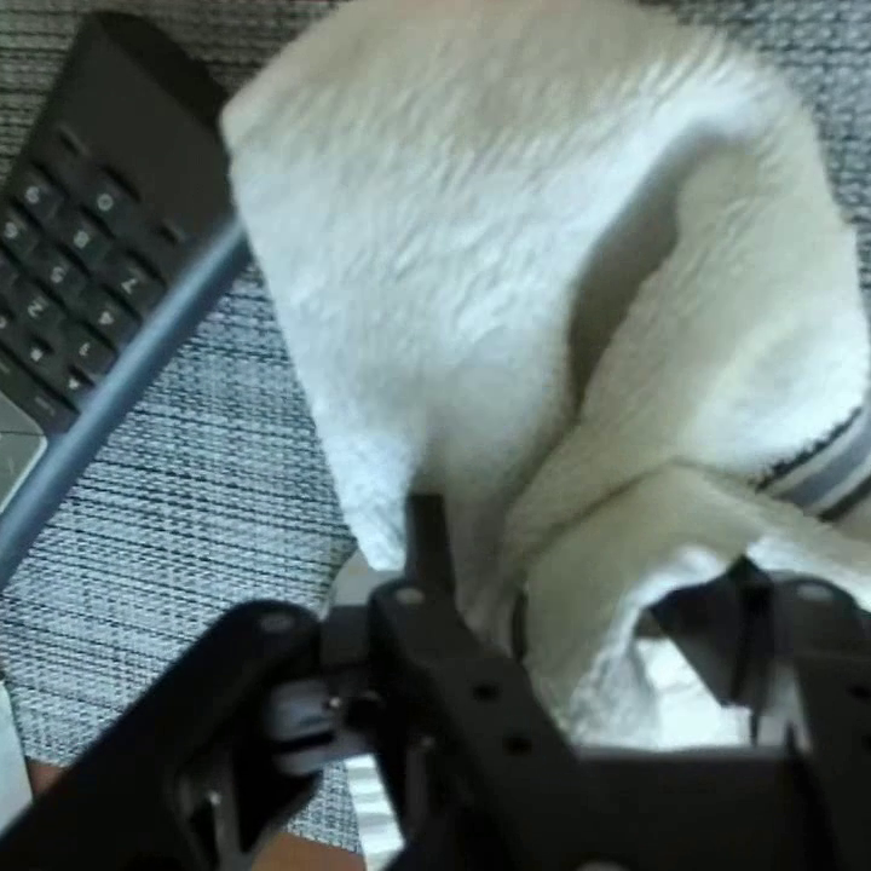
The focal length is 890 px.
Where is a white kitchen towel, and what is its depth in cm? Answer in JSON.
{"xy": [497, 289], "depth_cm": 14.5}
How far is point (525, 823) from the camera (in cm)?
7.5
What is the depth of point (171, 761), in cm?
9.2
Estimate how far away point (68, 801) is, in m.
0.09
